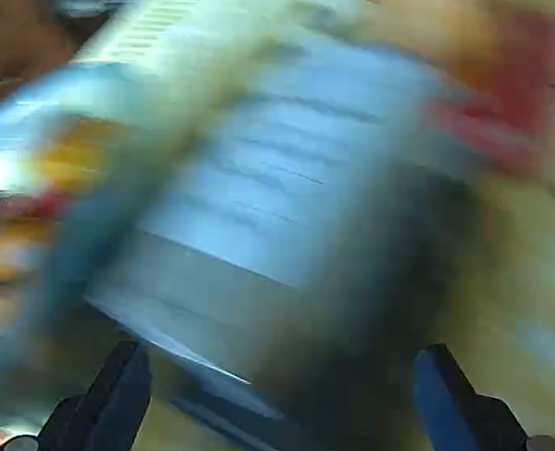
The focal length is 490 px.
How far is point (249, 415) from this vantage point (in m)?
0.19

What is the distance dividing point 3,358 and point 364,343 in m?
0.18

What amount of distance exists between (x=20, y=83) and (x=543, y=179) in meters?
1.33

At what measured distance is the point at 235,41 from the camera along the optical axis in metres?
0.56

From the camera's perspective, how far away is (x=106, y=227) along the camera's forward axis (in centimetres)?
24.8

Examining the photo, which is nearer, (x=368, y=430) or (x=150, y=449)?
(x=368, y=430)

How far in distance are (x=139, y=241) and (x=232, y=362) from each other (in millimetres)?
68

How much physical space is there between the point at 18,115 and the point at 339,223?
39.6cm

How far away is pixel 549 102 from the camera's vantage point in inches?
11.94

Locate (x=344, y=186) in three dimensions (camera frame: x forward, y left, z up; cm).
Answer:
(17.5, -2.4, 1.4)

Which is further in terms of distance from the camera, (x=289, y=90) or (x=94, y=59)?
(x=94, y=59)

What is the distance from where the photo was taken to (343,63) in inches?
8.24

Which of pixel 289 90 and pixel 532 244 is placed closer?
pixel 289 90

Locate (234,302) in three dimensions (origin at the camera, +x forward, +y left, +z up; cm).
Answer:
(15.4, 1.4, -2.4)

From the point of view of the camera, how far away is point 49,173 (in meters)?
0.31

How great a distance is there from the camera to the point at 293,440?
17.8 centimetres

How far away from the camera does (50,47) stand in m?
1.24

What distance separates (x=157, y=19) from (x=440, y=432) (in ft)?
2.54

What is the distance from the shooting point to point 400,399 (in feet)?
0.73

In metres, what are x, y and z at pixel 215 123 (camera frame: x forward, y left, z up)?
(0.469, 0.060, 0.099)

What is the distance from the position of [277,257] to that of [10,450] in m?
0.10

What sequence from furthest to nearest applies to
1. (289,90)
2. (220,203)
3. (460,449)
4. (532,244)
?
(532,244) > (289,90) > (220,203) > (460,449)

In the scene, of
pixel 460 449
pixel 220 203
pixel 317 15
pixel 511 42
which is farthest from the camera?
pixel 317 15
